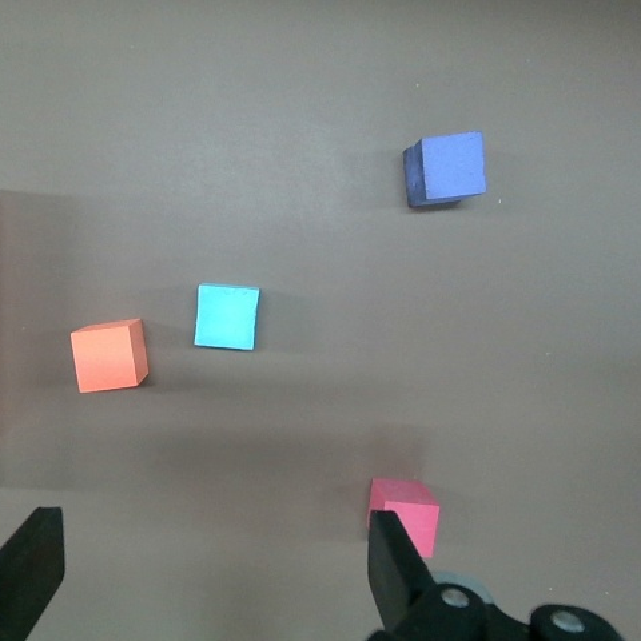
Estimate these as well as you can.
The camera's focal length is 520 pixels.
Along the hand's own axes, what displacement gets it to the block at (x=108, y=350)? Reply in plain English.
Go 13.1 cm to the left, 0.8 cm up and 35.0 cm forward.
